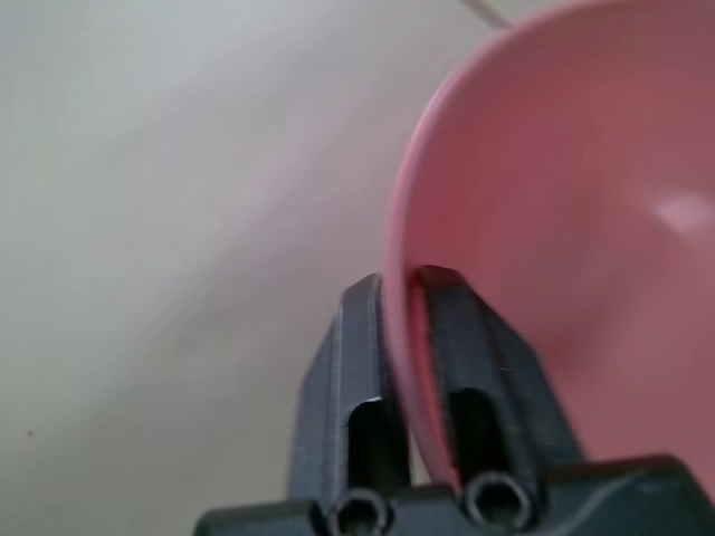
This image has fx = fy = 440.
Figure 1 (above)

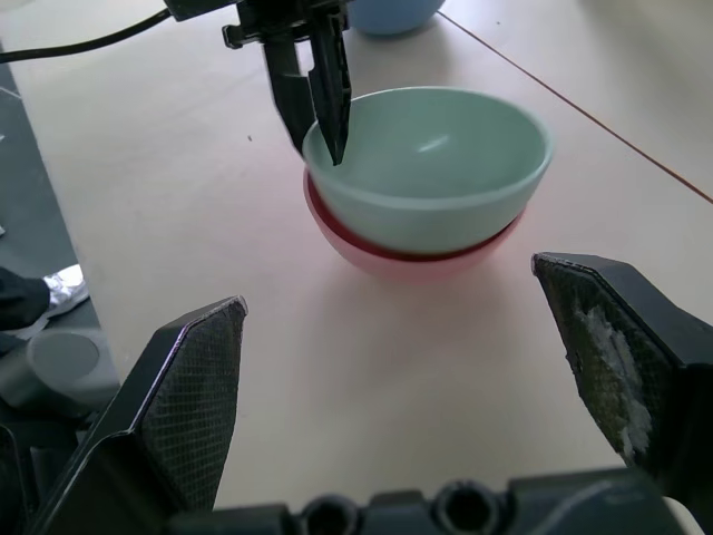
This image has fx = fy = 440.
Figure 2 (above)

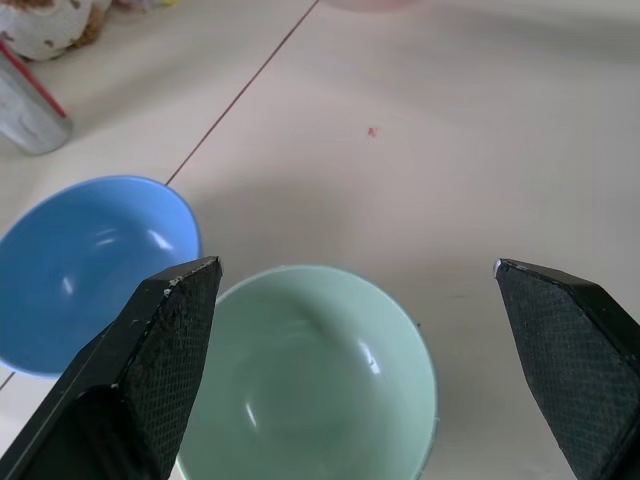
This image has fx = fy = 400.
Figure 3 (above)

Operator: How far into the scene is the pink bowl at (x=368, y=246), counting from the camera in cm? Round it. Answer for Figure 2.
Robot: 22 cm
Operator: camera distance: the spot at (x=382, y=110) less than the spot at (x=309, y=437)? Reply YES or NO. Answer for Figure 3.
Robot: NO
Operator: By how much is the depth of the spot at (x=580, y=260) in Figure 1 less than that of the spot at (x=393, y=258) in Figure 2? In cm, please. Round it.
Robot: 10 cm
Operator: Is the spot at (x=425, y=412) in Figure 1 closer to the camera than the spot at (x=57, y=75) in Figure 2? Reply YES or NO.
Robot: YES
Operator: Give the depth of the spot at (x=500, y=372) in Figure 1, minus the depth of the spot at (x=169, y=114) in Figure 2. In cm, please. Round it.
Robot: -31 cm
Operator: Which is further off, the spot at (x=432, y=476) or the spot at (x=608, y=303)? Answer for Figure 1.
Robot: the spot at (x=608, y=303)
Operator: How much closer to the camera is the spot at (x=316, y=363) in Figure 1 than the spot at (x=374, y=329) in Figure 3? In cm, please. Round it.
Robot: 13 cm
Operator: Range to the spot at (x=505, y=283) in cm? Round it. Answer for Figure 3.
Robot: 9 cm
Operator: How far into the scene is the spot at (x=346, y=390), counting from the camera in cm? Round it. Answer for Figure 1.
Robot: 6 cm
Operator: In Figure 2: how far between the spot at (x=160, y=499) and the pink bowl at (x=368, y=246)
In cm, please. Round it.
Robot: 17 cm
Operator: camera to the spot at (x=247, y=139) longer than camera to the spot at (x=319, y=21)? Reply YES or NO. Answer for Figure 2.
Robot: YES
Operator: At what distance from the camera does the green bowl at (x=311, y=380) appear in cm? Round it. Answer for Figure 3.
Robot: 22 cm
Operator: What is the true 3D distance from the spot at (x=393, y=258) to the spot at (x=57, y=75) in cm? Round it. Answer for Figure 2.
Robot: 39 cm
